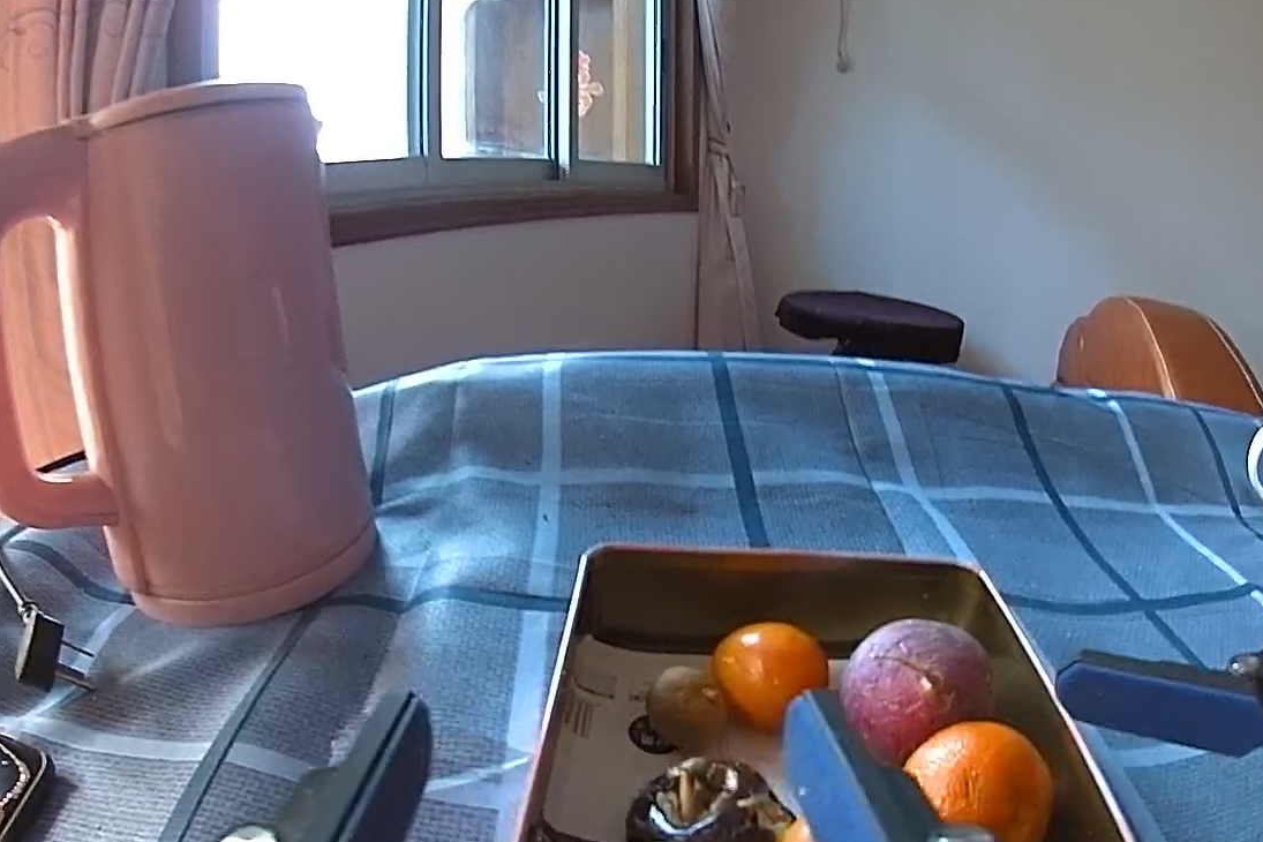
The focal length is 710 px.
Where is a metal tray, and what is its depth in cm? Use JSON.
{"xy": [776, 568], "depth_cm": 24.9}
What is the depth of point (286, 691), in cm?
23.4
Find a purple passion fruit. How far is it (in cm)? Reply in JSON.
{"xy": [915, 686], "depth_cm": 18.4}
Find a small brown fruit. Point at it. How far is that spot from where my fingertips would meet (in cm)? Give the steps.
Where the fingertips would meet: at (603, 706), depth ≈ 13.1 cm
Small brown fruit: at (686, 709), depth ≈ 21.6 cm
Forward = object depth − fingertip depth = 21.6 − 13.1 = 8.5 cm
Right of the fingertips ≈ 2.6 cm
Down from the fingertips ≈ 2.4 cm
Total distance = √(forward² + right² + down²) = √(8.5² + 2.6² + 2.4²) = 9.2 cm
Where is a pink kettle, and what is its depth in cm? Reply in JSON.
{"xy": [188, 358], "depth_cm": 24.3}
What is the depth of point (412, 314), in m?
1.317
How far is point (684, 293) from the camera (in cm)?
234.6
